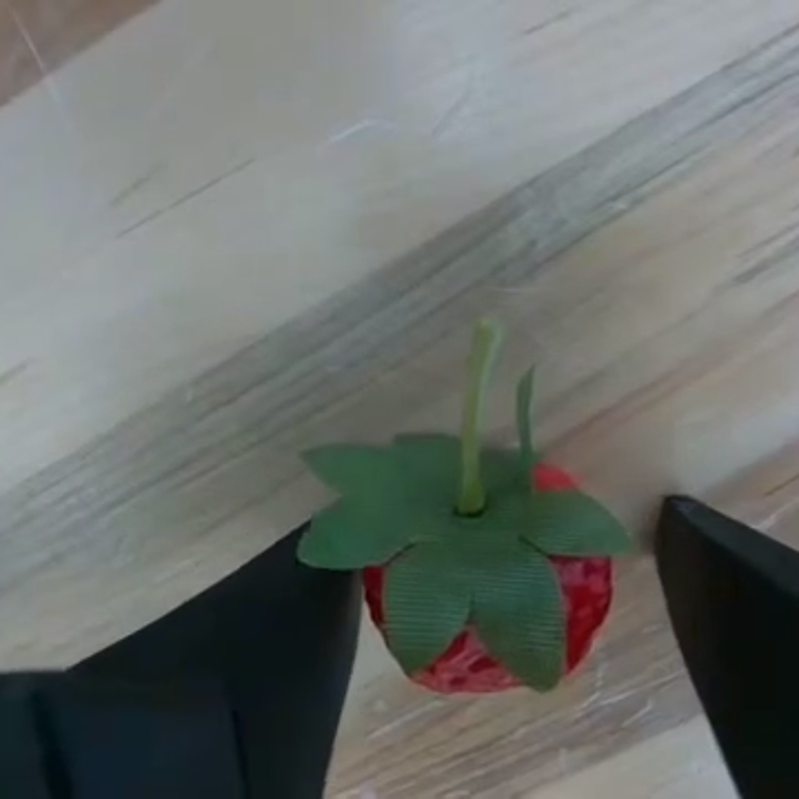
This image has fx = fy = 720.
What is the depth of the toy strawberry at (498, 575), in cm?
9.9
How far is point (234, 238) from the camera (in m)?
0.099
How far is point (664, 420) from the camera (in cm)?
10.5
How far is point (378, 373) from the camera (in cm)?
10.3
